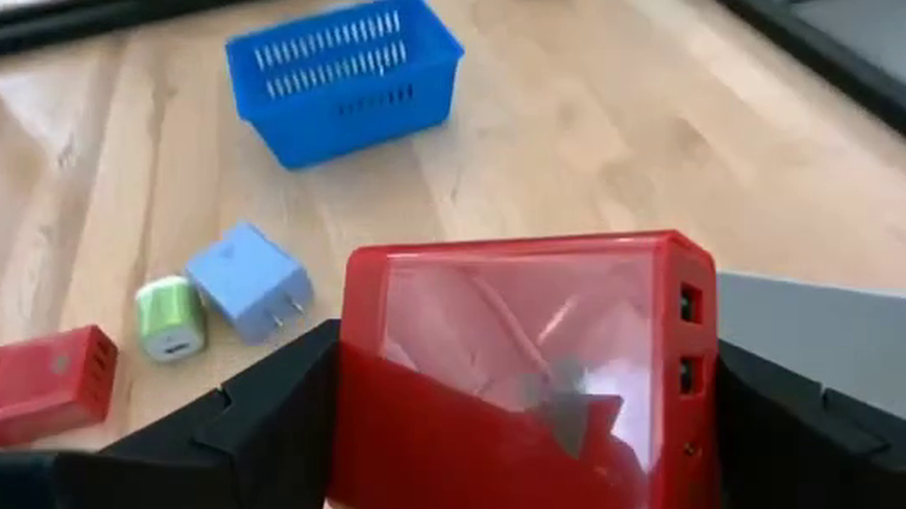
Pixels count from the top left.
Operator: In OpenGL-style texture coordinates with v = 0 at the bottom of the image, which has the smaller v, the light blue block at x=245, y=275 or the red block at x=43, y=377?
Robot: The red block
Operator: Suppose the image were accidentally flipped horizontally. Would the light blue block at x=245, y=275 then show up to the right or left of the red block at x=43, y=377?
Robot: Left
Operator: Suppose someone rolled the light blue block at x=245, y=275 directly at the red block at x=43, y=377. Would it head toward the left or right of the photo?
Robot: Left
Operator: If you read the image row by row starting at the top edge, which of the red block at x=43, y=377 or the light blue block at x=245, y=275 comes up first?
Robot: The light blue block
